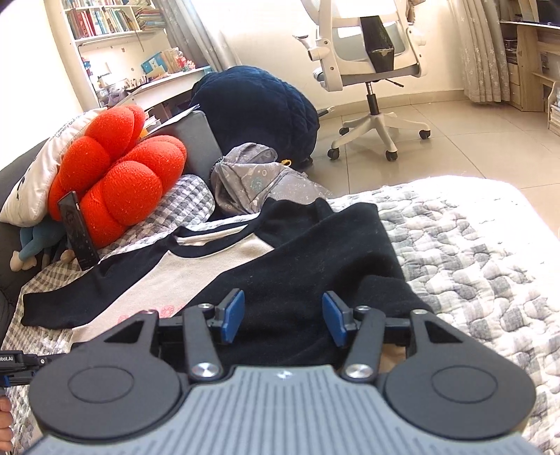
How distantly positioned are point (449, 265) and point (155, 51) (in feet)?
7.520

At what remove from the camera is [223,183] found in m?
0.681

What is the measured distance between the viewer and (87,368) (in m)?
0.045

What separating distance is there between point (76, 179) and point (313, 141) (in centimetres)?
96.7

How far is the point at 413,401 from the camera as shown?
4.1 cm

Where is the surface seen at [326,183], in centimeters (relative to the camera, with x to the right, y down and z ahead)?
(20.0, -22.1, 115.0)

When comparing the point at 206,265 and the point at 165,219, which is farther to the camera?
the point at 165,219

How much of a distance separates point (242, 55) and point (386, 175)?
149.6 cm

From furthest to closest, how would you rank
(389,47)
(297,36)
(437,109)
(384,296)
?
(437,109) → (297,36) → (389,47) → (384,296)

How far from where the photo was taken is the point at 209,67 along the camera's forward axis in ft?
4.962

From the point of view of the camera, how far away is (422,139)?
1194mm

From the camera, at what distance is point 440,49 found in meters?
1.339

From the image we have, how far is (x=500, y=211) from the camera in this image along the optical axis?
190 mm

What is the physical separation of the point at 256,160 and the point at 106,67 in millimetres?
1420

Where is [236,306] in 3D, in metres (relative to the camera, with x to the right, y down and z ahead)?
(-0.020, 0.033, 0.111)

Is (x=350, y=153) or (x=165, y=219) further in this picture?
(x=350, y=153)

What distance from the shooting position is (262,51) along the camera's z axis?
1643 mm

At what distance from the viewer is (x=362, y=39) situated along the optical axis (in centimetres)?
79.8

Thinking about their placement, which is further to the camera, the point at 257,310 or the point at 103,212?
the point at 103,212

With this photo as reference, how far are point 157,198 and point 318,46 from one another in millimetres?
898

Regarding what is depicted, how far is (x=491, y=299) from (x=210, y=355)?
185mm

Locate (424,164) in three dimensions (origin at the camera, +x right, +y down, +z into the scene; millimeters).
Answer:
(636, -305, 1018)

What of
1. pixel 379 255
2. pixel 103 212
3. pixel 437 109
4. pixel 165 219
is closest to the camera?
pixel 379 255
